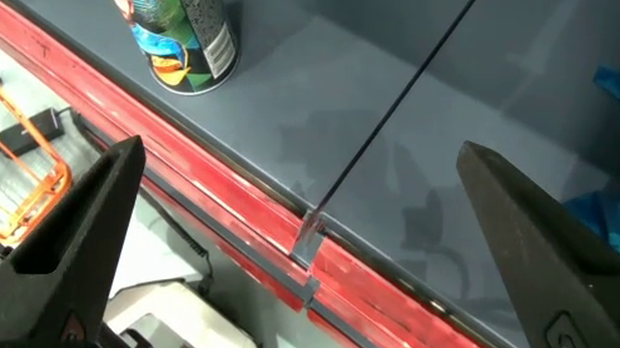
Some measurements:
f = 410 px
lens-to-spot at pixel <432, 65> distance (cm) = 29.7
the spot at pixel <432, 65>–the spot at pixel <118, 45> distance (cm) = 23.3
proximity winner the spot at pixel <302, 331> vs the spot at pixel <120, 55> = spot at pixel <120, 55>
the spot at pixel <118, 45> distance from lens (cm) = 30.3
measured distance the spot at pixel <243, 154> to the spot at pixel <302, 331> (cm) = 99.6
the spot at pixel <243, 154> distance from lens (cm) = 27.0
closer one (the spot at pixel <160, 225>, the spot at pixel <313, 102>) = spot at pixel <313, 102>
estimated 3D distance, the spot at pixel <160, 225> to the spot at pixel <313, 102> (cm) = 114.7
